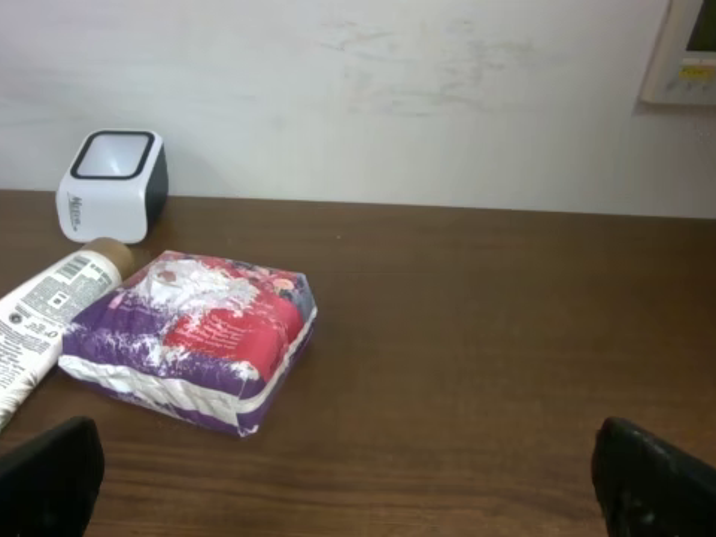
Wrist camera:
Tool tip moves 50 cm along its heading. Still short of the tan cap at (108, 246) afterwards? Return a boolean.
False

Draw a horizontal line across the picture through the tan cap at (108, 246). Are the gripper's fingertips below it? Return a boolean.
True.

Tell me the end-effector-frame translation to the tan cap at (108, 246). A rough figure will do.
The gripper should go 20 cm left, 8 cm down and 30 cm forward.

